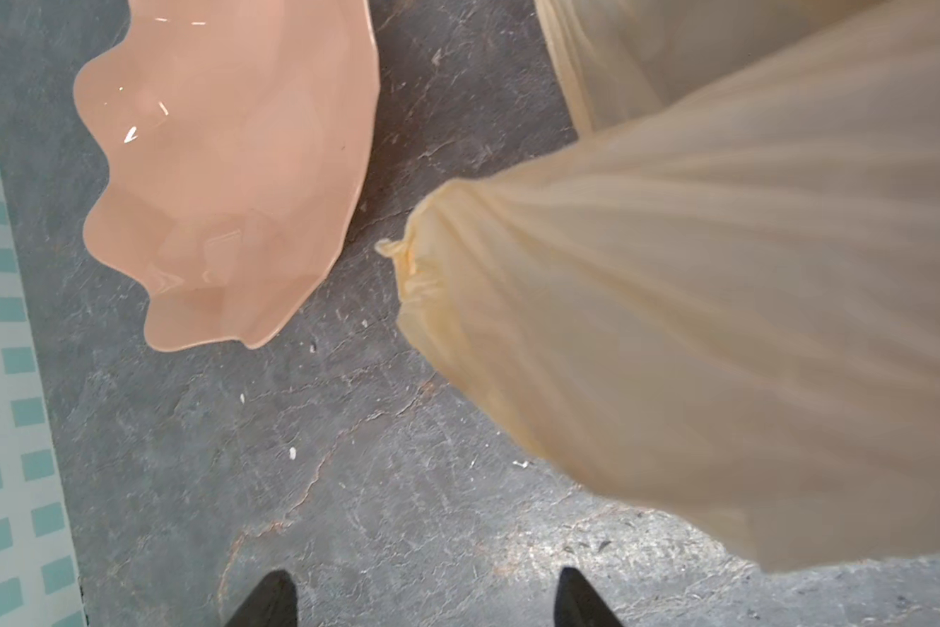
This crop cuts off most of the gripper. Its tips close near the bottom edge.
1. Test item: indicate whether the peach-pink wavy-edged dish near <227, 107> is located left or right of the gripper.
Left.
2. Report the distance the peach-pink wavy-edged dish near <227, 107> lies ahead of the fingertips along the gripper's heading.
305 mm.
